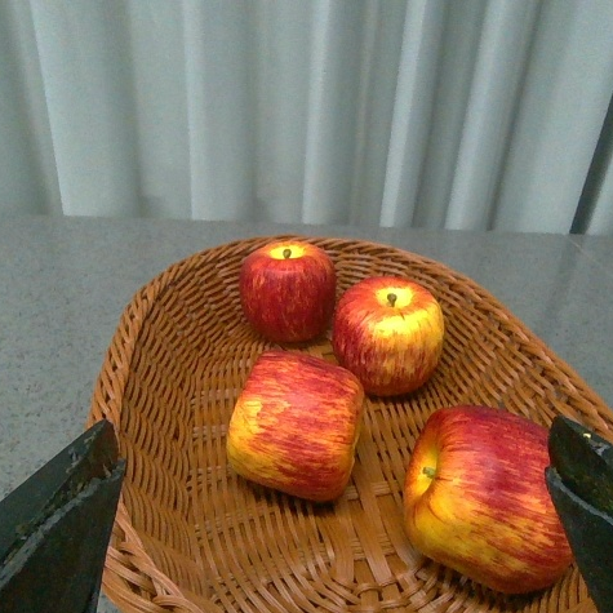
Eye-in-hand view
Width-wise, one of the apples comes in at 5.7cm.
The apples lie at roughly 22.3cm from the camera.
